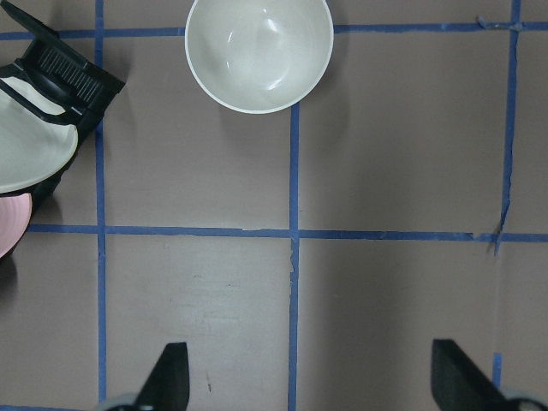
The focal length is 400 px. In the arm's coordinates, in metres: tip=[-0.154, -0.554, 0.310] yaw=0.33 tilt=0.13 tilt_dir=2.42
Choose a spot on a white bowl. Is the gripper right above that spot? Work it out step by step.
White bowl: at (259, 53)
Where the gripper would land: (305, 253)
Gap right in the image: about -0.048 m
Gap up in the image: about 0.233 m
Image right, in the arm's axes = (cos(yaw), sin(yaw)) = (cos(0.33), sin(0.33)) = (0.946, 0.324)
Image up, in the arm's axes = (-sin(yaw), cos(yaw)) = (-0.324, 0.946)
Move = gap right * image right + gap up * image up = -0.048 * (0.946, 0.324) + 0.233 * (-0.324, 0.946) = (-0.121, 0.205) m
New position = tip + move = (-0.154, -0.554) + (-0.121, 0.205) = (-0.275, -0.349) m
Length of the move = sqrt((-0.121)^2 + 0.205^2) = 0.238 m
Lined up (within 0.02 m)? 0.238 >= 0.02, so no
